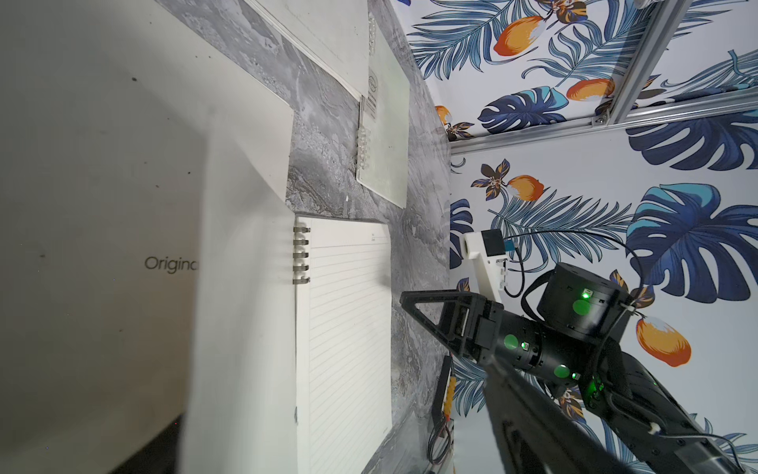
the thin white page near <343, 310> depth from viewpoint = 28 centimeters
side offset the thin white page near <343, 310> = left by 3 centimeters
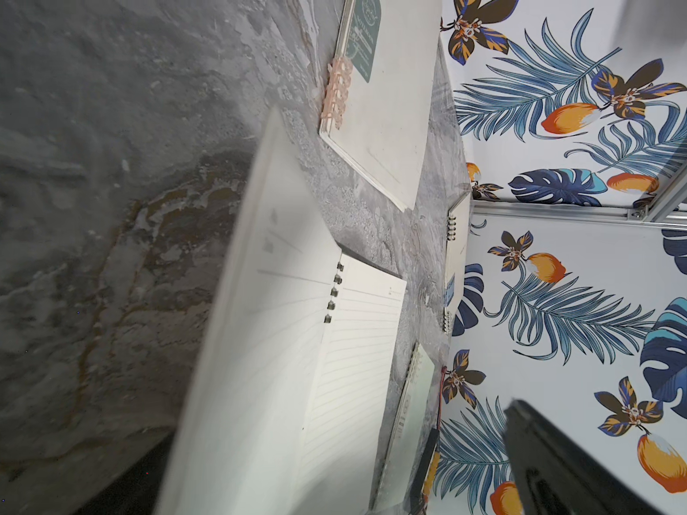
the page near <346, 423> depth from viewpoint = 29 centimeters
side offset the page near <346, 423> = left by 2 centimeters
